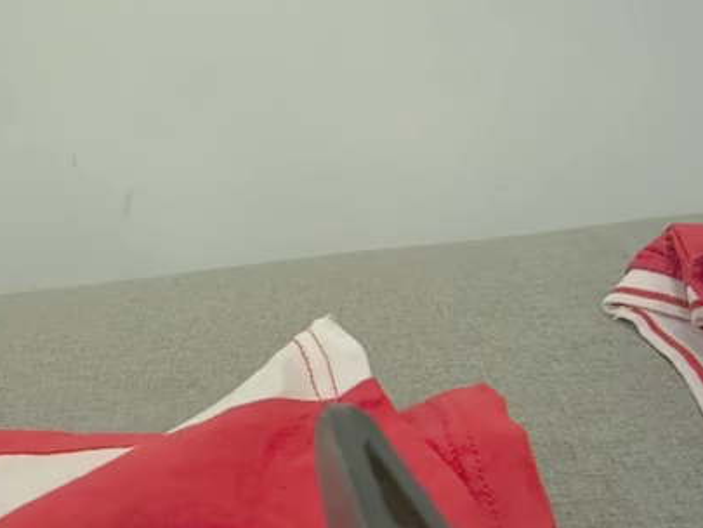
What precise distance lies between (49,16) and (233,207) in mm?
183

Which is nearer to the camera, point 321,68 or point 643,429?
point 643,429

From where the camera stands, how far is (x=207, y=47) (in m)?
0.603

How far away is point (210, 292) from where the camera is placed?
1.445ft

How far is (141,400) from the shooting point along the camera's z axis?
1.072ft

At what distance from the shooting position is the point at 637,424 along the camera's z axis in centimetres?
30.1

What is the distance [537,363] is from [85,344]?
0.644 feet

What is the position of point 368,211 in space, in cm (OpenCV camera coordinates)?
(1.0, -3.8, 65.3)

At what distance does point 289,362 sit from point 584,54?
450 millimetres

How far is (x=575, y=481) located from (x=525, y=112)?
40.5cm

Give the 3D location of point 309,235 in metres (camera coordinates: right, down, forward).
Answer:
(-0.033, -0.021, 0.654)

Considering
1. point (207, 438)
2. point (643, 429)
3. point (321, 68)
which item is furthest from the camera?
point (321, 68)

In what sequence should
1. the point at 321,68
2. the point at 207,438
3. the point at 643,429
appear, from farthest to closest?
1. the point at 321,68
2. the point at 643,429
3. the point at 207,438

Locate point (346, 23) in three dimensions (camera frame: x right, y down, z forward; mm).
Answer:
(-7, -158, 608)

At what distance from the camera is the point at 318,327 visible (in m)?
0.259

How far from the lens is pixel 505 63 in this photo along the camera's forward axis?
2.060ft

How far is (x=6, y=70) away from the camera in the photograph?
59.2cm

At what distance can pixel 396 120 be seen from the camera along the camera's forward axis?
63.3cm

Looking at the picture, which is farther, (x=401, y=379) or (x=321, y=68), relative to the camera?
(x=321, y=68)

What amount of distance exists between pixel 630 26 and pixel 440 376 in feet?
1.240

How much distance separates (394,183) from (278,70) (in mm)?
116

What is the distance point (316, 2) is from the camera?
60.1cm
